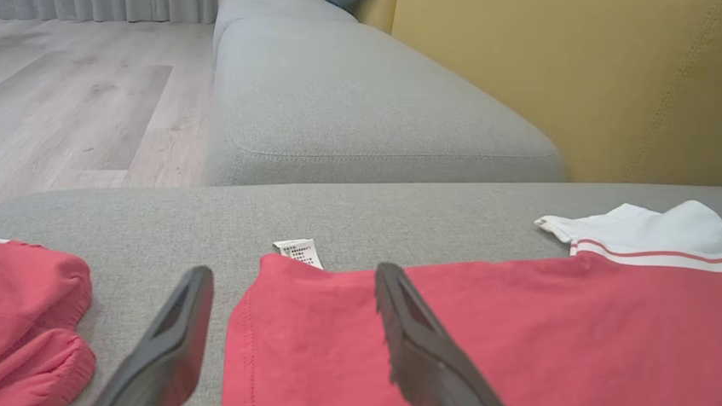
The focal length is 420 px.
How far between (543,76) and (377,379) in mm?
765

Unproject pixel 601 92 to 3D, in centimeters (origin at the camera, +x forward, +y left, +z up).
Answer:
(72.0, -36.7, 16.9)

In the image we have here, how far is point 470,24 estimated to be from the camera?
1073 millimetres

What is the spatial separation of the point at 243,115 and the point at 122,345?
0.491 meters

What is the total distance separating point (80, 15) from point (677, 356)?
12.948 ft

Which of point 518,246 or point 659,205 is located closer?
point 518,246

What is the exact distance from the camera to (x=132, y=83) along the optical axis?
1837 millimetres

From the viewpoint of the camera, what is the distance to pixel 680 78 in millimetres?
631

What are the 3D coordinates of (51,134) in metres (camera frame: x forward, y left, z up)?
(1.270, 1.036, 0.240)

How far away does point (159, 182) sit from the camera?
1.094 m

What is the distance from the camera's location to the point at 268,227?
13.48 inches

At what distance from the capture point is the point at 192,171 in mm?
1175

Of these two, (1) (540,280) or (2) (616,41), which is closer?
(1) (540,280)

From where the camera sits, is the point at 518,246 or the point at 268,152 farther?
the point at 268,152

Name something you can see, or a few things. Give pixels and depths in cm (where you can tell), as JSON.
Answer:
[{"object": "garment", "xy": [512, 393]}, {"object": "yellow backrest", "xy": [597, 44], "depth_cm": 73.0}]

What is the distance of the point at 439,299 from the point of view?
0.935ft

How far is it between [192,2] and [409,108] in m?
3.231

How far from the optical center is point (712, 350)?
0.277m
